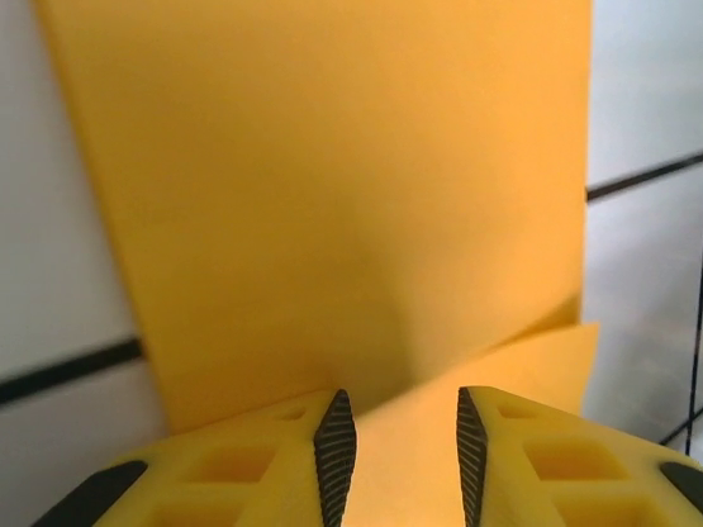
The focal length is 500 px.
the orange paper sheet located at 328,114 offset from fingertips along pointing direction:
1 cm
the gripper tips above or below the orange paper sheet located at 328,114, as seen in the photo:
Below
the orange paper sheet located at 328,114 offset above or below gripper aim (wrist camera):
Up: 5 cm
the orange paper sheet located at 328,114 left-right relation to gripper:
Left
